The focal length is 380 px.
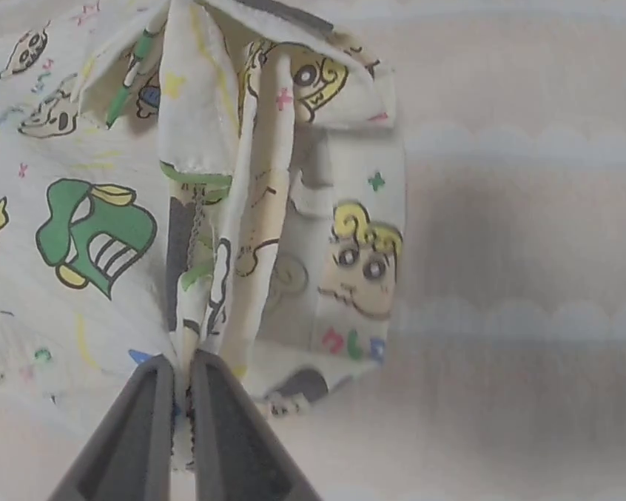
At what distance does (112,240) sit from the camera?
11.5cm

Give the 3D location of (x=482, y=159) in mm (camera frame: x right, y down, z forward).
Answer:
(77, -36, 171)

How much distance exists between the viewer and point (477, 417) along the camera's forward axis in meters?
0.154

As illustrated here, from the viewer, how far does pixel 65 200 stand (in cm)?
12.0

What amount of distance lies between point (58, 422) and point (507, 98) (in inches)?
10.56

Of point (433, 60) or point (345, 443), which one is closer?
point (345, 443)

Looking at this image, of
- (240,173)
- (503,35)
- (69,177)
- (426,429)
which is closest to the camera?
(240,173)

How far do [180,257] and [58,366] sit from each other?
9.4cm

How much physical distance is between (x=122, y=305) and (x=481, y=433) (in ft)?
0.469

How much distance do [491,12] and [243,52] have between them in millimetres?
150

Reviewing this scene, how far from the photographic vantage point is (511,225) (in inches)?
6.50

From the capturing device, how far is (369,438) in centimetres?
15.6

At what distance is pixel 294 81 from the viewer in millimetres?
121

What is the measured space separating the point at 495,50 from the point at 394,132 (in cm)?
7.2

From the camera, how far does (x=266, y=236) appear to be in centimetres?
11.8

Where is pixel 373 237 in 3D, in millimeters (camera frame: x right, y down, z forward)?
(24, -5, 162)

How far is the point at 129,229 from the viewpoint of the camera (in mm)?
118

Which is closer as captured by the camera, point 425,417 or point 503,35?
point 425,417

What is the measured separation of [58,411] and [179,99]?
0.557 feet

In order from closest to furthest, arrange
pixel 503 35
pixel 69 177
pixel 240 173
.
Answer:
pixel 240 173 → pixel 69 177 → pixel 503 35

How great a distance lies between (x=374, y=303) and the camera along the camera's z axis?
155 mm

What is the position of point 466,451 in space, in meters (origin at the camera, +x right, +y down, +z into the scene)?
(0.064, 0.079, 0.152)

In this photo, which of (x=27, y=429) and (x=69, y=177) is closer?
(x=69, y=177)
